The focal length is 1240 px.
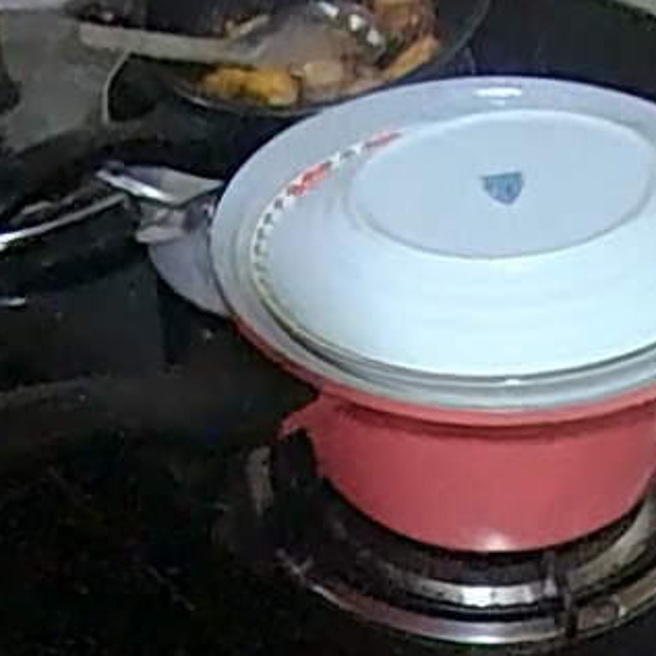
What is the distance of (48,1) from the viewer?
0.903 m

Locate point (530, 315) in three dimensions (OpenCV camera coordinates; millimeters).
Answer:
(63, -4, 384)

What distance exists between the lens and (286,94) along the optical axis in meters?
0.609

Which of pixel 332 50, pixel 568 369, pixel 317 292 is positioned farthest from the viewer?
pixel 332 50

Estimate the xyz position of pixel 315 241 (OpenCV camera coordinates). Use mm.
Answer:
(-4, -31, 450)

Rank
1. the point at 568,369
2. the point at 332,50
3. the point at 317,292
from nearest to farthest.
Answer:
1. the point at 568,369
2. the point at 317,292
3. the point at 332,50

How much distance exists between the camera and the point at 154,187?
55.5cm

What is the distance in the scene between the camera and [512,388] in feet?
1.245

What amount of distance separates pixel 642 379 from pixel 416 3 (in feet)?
1.037

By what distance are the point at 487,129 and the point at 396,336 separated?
120 millimetres

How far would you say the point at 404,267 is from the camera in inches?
16.29

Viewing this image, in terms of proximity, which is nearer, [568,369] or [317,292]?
[568,369]

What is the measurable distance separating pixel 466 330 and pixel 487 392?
0.070 ft

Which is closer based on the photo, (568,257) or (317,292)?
(568,257)

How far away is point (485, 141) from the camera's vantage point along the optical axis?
0.474 m

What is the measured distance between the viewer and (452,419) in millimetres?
382

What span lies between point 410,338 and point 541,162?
102mm

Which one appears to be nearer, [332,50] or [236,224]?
[236,224]

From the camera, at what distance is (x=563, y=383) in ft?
1.235

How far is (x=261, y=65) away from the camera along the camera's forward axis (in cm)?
62.4

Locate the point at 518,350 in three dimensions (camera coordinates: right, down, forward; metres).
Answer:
(0.058, 0.007, 0.377)

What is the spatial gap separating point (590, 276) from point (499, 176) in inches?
2.78

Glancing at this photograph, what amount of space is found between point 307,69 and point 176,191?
9.6cm
